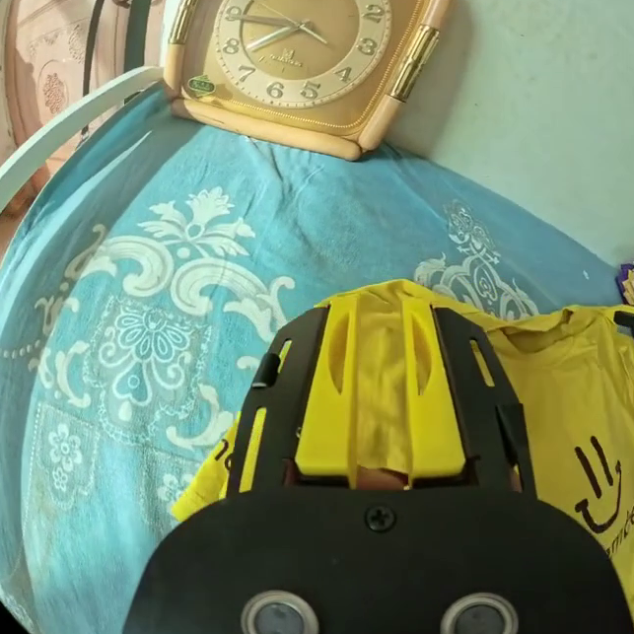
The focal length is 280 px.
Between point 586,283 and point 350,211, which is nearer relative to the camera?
point 350,211

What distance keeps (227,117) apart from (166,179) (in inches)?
6.78

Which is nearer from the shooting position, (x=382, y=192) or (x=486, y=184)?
(x=382, y=192)

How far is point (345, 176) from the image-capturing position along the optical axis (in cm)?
43.0

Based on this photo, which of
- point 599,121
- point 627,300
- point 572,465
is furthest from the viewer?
point 627,300

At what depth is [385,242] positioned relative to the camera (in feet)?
1.250

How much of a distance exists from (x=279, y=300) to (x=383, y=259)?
0.503 feet

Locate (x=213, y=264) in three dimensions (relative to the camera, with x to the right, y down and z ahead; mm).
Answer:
(-121, -58, 312)

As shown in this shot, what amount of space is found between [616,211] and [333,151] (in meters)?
0.841

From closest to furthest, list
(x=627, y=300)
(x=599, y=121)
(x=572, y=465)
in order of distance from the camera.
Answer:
1. (x=572, y=465)
2. (x=599, y=121)
3. (x=627, y=300)

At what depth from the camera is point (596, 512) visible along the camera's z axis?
214 mm

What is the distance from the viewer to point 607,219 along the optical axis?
1.606ft

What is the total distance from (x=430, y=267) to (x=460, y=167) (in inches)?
14.35

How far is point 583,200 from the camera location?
480 mm

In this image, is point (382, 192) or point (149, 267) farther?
point (382, 192)

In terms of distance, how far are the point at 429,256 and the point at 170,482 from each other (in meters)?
0.423

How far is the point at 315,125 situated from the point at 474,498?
1.799 ft

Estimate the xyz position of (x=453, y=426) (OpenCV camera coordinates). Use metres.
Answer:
(0.035, 0.030, 0.065)

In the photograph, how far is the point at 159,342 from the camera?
26.1 cm

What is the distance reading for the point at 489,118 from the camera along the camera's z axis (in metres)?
0.418

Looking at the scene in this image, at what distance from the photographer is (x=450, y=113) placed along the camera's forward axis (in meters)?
0.439

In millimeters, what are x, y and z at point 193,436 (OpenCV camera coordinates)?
(-114, 104, 229)

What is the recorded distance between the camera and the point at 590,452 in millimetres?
262
